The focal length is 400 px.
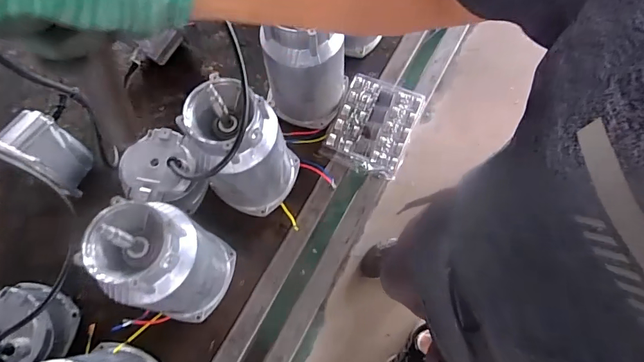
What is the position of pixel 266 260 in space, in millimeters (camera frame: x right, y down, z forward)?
(-88, 125, 632)

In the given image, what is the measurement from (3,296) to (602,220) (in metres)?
0.69

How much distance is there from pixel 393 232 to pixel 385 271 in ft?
1.71

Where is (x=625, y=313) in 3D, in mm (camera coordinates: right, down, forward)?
(165, 72, 218)

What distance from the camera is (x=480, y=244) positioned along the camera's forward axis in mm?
362

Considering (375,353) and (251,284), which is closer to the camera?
(251,284)

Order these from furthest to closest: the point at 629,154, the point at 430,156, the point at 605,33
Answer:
the point at 430,156, the point at 605,33, the point at 629,154

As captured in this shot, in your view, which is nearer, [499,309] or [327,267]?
[499,309]

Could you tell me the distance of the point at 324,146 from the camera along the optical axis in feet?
2.27

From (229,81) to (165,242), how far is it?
206mm

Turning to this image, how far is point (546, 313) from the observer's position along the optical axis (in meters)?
0.28

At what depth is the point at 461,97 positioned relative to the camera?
5.473 feet

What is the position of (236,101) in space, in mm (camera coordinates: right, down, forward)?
(-108, -100, 504)

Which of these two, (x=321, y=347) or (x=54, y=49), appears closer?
(x=54, y=49)

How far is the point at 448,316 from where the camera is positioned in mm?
467

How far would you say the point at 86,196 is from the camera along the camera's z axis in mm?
640

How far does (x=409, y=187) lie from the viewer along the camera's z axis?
1.47m

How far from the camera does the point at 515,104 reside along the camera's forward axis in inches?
64.81

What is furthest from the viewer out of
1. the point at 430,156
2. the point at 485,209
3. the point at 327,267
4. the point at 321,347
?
the point at 430,156

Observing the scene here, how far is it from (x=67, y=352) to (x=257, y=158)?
0.40m

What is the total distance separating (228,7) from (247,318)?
1.571ft

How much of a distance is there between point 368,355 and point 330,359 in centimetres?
12.8

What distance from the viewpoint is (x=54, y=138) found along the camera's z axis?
1.903 ft
